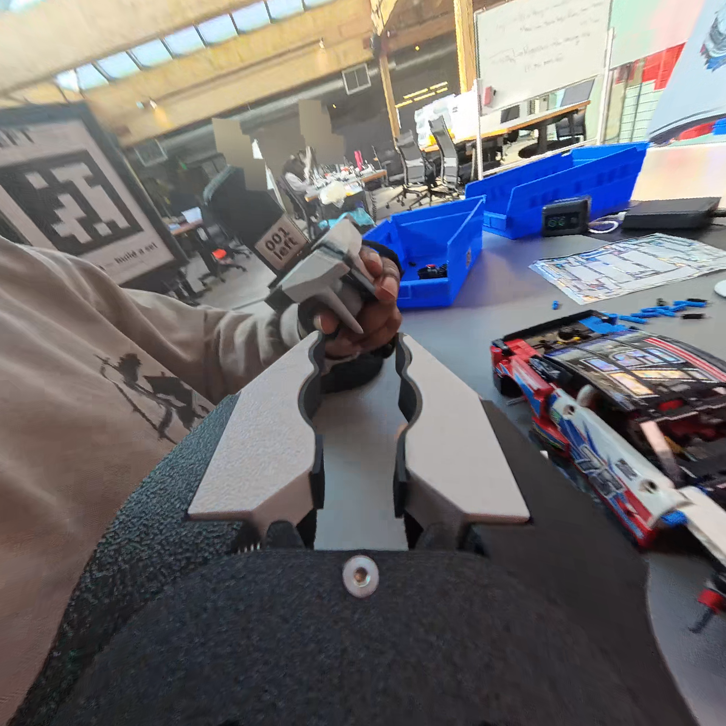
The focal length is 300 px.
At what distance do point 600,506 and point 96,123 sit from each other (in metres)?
0.930

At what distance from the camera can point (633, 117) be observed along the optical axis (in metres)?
3.934

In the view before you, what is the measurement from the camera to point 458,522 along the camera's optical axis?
0.063 metres

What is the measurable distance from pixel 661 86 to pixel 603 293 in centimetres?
553.6

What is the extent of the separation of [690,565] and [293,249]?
0.345m

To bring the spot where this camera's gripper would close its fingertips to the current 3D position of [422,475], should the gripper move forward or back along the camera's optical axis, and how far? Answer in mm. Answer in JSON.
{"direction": "back", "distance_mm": 82}

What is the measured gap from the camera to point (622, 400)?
0.187m

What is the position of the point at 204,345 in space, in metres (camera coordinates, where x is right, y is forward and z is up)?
(-0.201, 0.385, 0.022)

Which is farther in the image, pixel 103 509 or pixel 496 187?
pixel 496 187

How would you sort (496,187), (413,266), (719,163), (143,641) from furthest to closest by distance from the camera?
1. (719,163)
2. (496,187)
3. (413,266)
4. (143,641)

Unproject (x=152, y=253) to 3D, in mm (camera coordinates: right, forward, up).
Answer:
(-455, 657, 235)

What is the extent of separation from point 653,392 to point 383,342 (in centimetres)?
17.8

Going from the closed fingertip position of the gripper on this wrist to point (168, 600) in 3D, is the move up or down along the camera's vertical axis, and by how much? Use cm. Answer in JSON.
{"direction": "down", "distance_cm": 5.1}

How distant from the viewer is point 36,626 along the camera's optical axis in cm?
14.0

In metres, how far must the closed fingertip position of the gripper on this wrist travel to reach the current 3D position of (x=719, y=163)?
4.366

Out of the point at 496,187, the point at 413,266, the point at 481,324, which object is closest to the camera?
the point at 481,324

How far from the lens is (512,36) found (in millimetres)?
2217

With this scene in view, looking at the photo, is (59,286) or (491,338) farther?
(491,338)

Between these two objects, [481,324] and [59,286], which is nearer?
[59,286]

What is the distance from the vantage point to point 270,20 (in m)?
4.803

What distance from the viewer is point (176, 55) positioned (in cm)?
477.9

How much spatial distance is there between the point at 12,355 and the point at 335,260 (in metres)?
0.240

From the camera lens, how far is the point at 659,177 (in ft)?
9.216

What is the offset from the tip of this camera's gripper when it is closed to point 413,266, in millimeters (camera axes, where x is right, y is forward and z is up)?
(114, 543, 206)

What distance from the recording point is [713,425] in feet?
0.629

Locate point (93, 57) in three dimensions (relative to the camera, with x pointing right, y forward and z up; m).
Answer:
(-3.216, 3.636, 3.644)

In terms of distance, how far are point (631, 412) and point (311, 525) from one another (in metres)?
0.239
